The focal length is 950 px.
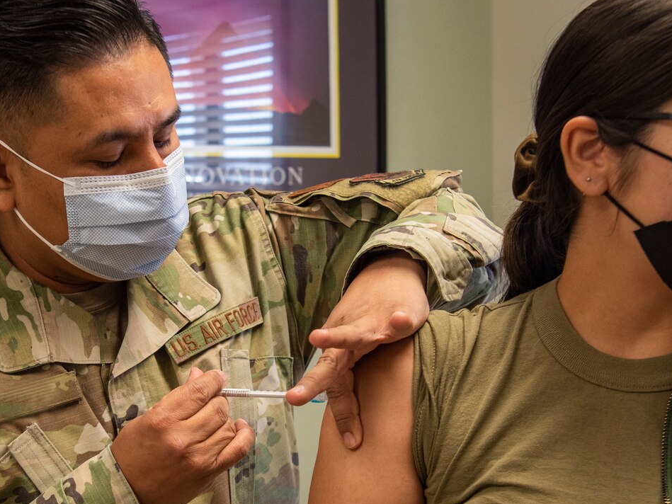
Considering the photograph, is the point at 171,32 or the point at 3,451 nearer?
the point at 3,451

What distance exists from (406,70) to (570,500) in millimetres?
2269

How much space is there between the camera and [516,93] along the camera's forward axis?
3289 millimetres

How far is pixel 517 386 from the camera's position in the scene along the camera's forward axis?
114 centimetres

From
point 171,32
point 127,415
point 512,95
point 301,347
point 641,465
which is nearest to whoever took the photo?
point 641,465

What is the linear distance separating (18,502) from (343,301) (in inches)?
19.5

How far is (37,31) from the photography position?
1.17 meters

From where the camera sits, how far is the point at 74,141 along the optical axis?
1185 millimetres

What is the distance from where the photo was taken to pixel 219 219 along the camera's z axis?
1.52m

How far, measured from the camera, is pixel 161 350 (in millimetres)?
1301

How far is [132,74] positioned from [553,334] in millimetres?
605

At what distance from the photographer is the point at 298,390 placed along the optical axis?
1.09 metres

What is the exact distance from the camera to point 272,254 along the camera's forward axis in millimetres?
1490

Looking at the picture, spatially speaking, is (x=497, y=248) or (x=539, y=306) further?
(x=497, y=248)

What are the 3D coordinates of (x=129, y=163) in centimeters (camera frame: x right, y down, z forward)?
(-27, -12, 124)

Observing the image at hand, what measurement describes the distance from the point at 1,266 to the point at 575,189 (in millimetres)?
754

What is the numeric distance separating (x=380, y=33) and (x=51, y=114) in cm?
201

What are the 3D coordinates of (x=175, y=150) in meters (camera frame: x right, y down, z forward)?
(-0.22, -0.14, 1.32)

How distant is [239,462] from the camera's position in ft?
4.21

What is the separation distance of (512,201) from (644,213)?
6.52ft

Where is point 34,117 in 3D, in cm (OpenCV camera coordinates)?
(-38, -17, 119)

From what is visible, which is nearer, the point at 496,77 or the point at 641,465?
the point at 641,465

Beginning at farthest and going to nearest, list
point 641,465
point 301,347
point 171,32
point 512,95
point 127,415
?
1. point 512,95
2. point 171,32
3. point 301,347
4. point 127,415
5. point 641,465
